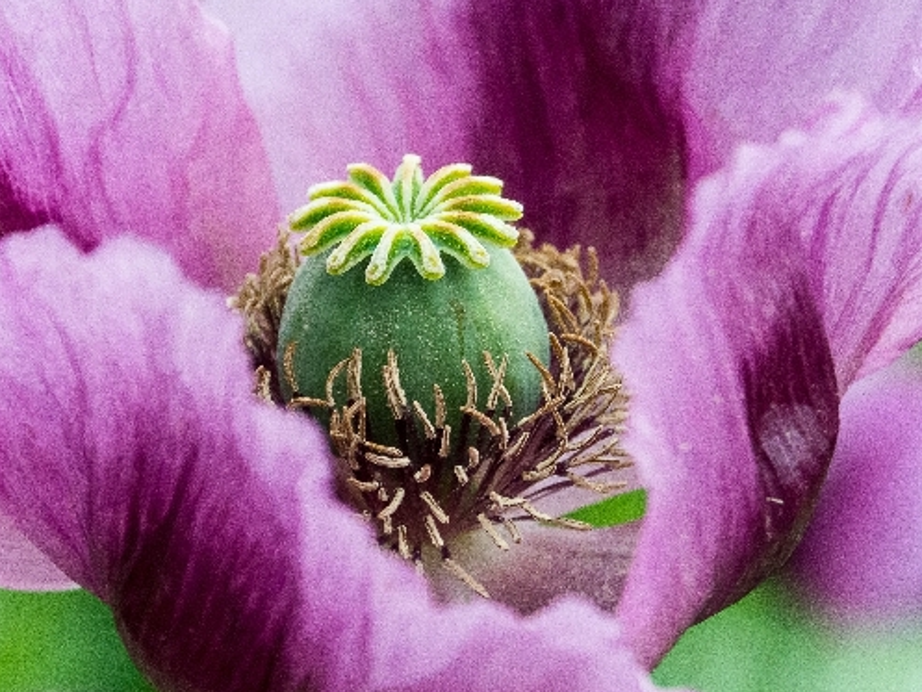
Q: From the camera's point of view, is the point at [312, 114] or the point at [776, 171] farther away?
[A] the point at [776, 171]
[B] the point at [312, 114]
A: B
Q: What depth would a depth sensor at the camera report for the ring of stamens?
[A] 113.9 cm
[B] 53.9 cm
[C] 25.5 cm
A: C
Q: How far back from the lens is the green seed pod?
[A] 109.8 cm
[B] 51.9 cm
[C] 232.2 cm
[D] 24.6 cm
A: D
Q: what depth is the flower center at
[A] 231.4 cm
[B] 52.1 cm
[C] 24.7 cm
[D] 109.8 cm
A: C
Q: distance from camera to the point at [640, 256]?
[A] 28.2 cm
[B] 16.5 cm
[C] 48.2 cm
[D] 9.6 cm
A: A
